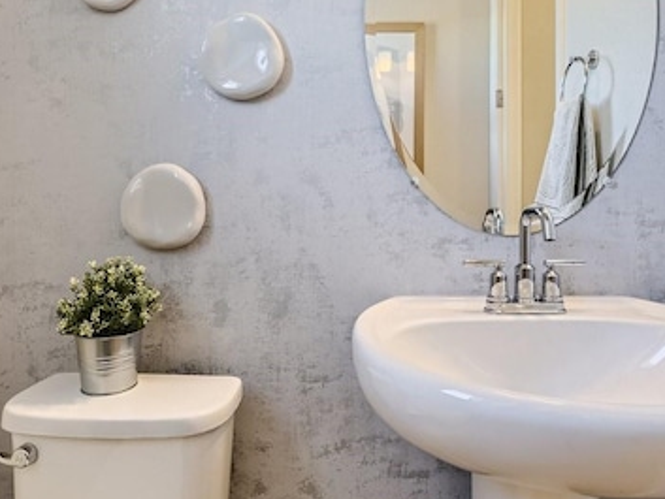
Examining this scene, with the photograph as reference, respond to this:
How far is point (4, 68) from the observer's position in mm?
1056

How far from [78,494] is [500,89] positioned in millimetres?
981

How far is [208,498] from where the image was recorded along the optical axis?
2.98 feet

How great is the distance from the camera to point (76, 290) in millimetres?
982

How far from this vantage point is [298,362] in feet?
3.52

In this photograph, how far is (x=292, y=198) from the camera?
41.3 inches

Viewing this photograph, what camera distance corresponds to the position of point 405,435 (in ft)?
2.14

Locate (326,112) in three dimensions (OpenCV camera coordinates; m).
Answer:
(-0.01, -0.26, 1.04)

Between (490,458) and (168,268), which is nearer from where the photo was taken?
(490,458)

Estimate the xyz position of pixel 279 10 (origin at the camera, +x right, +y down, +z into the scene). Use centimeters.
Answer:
(-10, -46, 102)

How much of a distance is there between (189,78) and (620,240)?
879mm

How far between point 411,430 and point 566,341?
1.31 ft

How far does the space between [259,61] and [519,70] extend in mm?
492

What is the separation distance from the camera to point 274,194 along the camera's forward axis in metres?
1.05

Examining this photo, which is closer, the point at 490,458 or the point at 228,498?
the point at 490,458

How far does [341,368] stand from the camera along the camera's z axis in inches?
42.4

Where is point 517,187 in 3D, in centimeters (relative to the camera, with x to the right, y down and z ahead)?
(35, -12, 104)

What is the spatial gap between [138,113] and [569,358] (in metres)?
0.88

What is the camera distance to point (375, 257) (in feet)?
3.45

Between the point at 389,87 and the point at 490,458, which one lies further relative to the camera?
the point at 389,87

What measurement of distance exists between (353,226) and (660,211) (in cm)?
59
